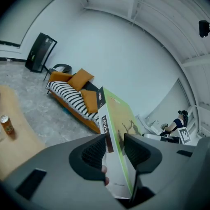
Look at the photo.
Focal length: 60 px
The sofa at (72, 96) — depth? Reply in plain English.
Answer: Around 3.8 feet.
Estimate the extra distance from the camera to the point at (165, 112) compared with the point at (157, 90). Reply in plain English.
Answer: My estimate is 0.8 feet.
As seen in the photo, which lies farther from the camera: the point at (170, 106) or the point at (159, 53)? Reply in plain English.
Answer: The more distant is the point at (170, 106).
